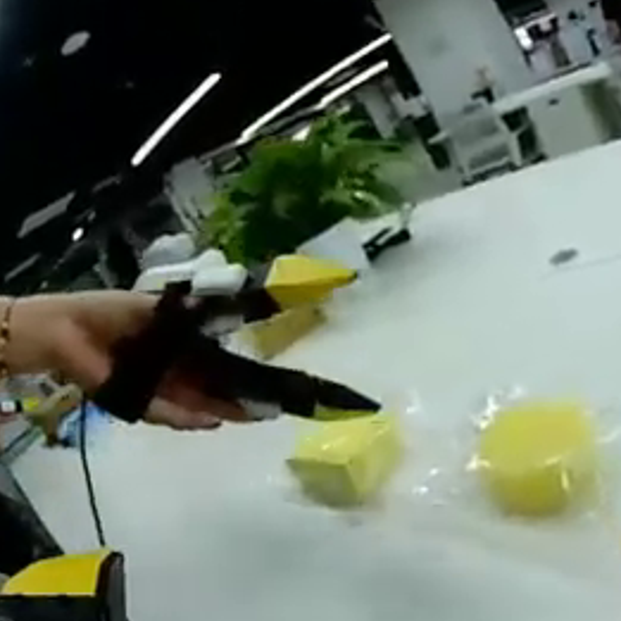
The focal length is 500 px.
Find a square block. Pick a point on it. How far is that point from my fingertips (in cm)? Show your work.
Where the fingertips would meet: at (417, 541), depth ~ 12.8 cm
Square block: at (341, 455), depth ~ 39.6 cm
Forward = object depth - fingertip depth = 39.6 - 12.8 = 26.8 cm
Right of the fingertips ~ -3.8 cm
Down from the fingertips ~ 4.0 cm
Distance = sqrt(forward**2 + right**2 + down**2) = sqrt(26.8**2 + (-3.8)**2 + 4.0**2) = 27.4 cm
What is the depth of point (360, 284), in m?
0.956
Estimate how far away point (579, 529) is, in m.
0.262
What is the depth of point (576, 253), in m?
0.589
